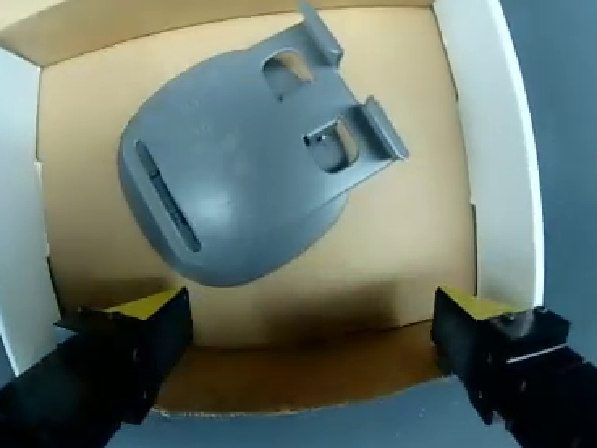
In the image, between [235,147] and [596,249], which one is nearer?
[235,147]

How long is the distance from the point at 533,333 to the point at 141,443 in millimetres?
186

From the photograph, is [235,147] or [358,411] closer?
[235,147]

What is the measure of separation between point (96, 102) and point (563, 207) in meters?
0.232

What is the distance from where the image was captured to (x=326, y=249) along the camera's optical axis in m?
0.133

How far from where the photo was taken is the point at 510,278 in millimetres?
120

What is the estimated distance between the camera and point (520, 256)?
0.114 m

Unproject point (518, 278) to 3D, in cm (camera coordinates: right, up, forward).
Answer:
(8.7, -2.5, 11.6)

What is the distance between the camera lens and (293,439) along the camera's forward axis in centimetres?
14.3

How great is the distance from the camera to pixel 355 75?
12.7cm

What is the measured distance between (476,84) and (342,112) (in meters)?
0.061

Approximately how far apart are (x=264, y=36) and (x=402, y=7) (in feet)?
0.212

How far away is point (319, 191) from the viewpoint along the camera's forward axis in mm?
121

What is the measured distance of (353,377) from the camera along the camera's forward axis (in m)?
0.113

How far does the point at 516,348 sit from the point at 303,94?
103 millimetres

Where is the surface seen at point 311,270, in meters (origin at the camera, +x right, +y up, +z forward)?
(0.005, -0.019, 0.134)

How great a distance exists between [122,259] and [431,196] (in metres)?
0.134

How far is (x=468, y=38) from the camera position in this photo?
0.113 metres

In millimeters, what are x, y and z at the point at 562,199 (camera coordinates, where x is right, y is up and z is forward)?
(133, 7, 135)

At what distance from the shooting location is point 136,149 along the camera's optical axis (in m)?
0.119
